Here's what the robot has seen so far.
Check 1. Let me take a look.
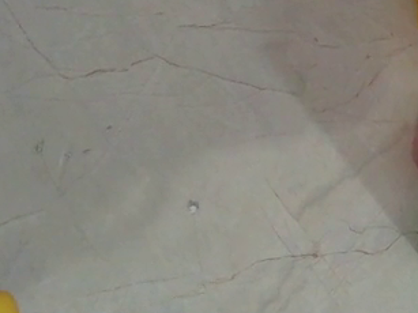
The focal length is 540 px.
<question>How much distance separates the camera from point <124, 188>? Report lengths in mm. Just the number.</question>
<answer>210</answer>
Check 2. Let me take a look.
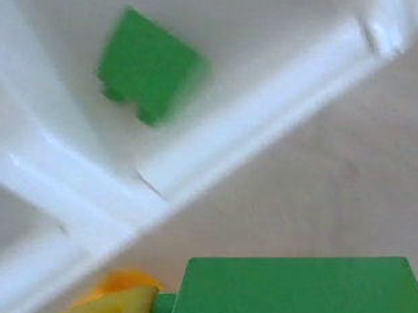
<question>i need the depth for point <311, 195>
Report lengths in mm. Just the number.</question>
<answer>222</answer>
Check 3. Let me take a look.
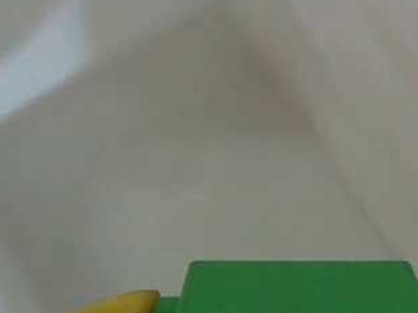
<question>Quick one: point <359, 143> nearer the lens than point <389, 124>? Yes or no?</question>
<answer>No</answer>
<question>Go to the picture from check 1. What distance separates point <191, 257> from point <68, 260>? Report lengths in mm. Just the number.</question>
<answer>44</answer>
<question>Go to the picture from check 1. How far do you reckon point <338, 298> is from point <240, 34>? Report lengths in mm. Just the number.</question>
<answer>117</answer>
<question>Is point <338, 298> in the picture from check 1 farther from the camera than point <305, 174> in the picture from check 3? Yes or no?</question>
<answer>Yes</answer>
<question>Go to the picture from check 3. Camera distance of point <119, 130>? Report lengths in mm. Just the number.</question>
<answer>170</answer>
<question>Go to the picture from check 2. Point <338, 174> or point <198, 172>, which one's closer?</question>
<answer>point <198, 172></answer>
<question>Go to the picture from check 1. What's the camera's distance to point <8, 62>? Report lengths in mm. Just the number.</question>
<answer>206</answer>
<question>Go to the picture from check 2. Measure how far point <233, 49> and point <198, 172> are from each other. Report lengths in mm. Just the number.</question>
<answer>57</answer>
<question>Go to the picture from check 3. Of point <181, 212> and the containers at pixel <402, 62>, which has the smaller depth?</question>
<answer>containers at pixel <402, 62></answer>
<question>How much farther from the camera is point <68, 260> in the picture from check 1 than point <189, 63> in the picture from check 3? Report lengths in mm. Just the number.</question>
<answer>38</answer>
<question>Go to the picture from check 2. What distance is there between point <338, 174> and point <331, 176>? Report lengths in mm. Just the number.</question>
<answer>3</answer>
